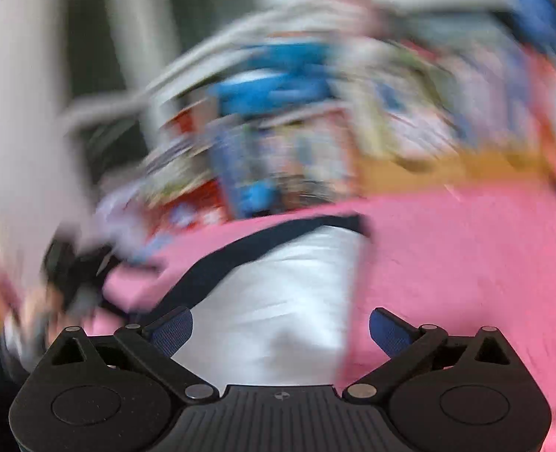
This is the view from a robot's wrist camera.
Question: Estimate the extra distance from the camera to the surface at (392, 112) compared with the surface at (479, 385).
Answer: About 462 mm

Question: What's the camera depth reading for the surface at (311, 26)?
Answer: About 607 mm

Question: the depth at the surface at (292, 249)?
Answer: About 341 mm

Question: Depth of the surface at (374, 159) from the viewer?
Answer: About 562 mm

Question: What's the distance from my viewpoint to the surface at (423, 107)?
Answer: About 475 mm

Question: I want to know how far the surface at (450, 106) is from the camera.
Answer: About 475 mm

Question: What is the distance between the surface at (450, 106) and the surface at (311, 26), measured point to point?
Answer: About 413 mm

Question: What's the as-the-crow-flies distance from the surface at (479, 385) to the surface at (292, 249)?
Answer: About 297 mm

